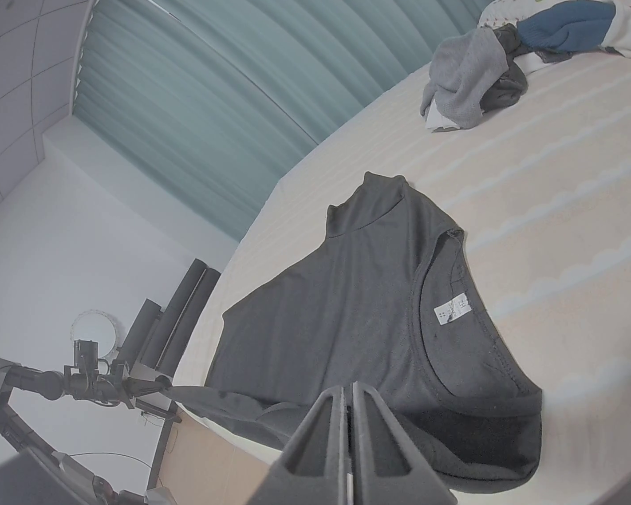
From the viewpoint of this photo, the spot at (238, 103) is 5.0 ft away.
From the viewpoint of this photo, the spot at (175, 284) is 7.3 ft away.
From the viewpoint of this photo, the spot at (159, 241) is 7.2 ft away.
